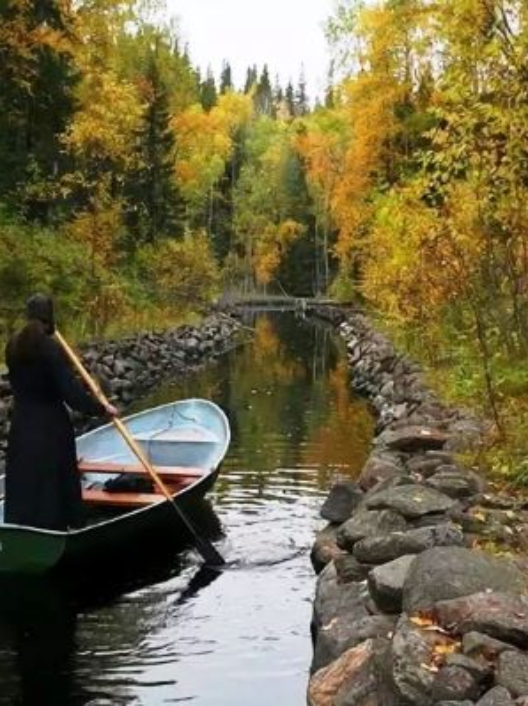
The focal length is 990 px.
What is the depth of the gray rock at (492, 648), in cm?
469.9
